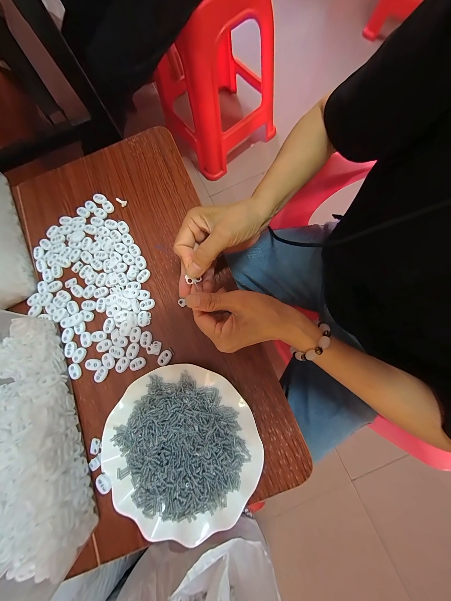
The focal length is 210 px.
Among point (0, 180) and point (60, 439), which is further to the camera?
point (0, 180)

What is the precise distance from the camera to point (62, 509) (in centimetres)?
22.1

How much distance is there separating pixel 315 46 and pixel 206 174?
46.72 inches

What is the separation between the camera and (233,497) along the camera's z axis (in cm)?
23.3

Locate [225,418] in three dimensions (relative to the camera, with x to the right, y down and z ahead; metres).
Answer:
(0.000, 0.146, 0.257)

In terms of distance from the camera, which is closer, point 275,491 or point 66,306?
point 275,491

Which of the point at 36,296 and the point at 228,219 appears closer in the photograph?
the point at 228,219

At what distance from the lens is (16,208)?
1.160 feet

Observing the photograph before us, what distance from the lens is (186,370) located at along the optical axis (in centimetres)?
26.8

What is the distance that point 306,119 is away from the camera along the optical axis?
0.304 metres

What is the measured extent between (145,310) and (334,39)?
6.396 feet

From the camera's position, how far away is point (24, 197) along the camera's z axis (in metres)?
0.352

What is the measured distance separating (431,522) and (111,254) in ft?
6.085

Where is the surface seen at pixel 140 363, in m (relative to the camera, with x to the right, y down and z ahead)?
(-0.118, 0.088, 0.289)

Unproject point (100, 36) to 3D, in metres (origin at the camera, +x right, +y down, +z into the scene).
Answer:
(-0.305, -0.645, 0.506)

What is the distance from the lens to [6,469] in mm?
244

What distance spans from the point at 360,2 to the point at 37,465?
7.318ft

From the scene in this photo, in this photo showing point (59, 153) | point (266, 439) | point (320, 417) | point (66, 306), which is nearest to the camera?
point (266, 439)

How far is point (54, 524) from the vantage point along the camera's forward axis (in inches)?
8.49

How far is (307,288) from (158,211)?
12.42 inches

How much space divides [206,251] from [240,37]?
1.079 meters

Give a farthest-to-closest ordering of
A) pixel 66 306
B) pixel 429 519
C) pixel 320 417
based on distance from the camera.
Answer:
pixel 429 519, pixel 320 417, pixel 66 306

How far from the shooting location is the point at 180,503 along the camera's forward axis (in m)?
0.237
